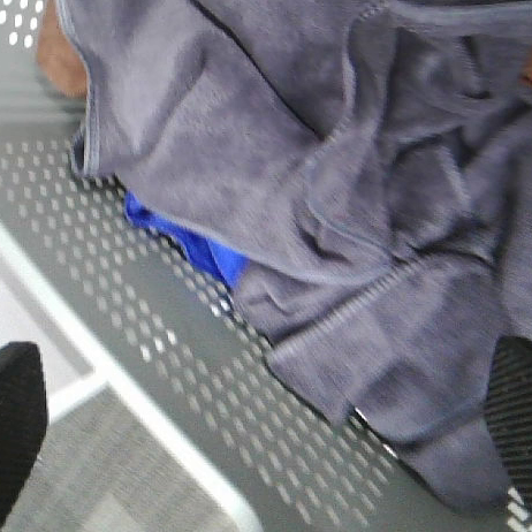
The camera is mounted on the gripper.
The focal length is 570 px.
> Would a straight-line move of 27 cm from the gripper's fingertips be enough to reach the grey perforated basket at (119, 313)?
yes
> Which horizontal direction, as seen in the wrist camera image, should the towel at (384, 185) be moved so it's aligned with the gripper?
left
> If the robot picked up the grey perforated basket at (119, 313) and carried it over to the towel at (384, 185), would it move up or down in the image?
up
